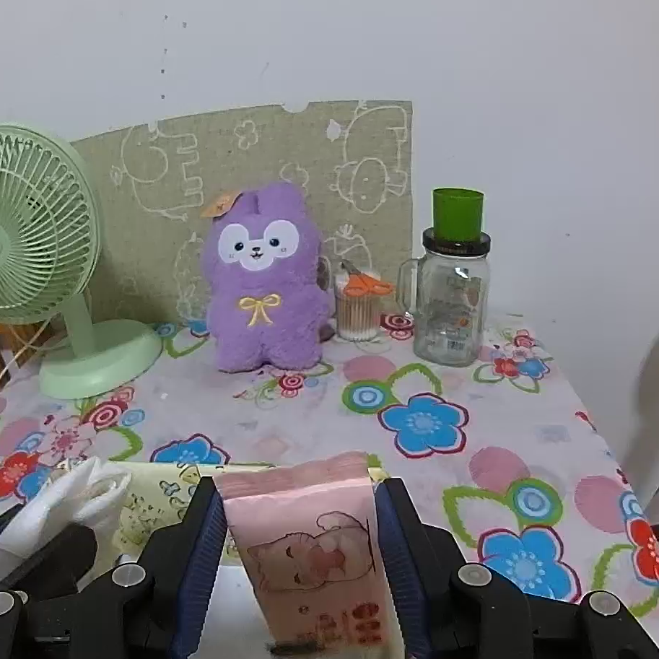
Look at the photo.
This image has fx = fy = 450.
(1) Which direction, right or left in the image, do you nudge the green desk fan to move it nearer the purple plush bunny?
Solution: Right
(2) From the camera's view, does putting your hand on the left side of the green desk fan and pushing move the green desk fan toward the purple plush bunny?
Solution: Yes
(3) If a flash went off at the camera, which object would its light reach last, the green desk fan or the pink tissue pack?
Solution: The green desk fan
(4) If the items were numbered upward starting from the bottom of the picture, which of the green desk fan or the purple plush bunny gets the smaller number?
Solution: The purple plush bunny
